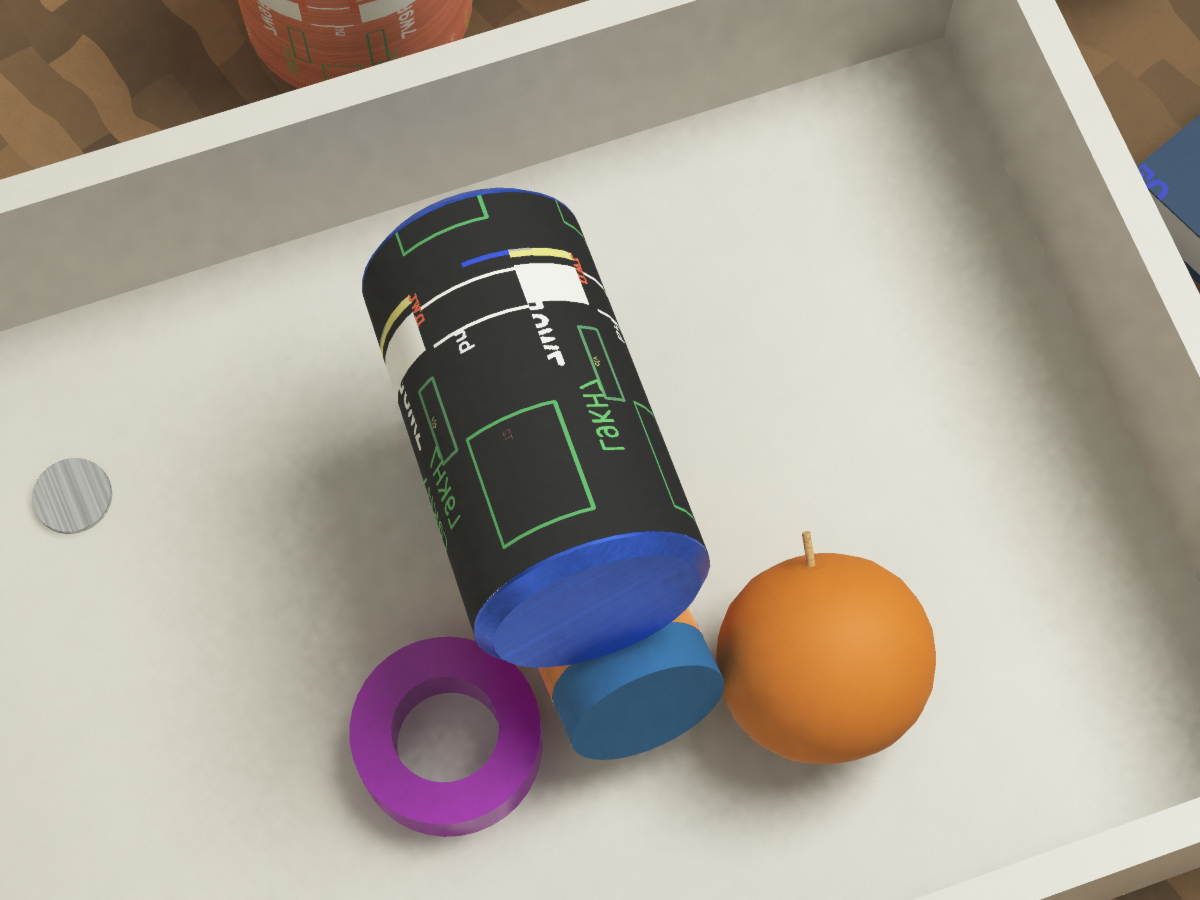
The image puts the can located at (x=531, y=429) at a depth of 571 mm.
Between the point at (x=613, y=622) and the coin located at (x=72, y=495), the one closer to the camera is the point at (x=613, y=622).
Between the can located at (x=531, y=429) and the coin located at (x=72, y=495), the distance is 195 mm.
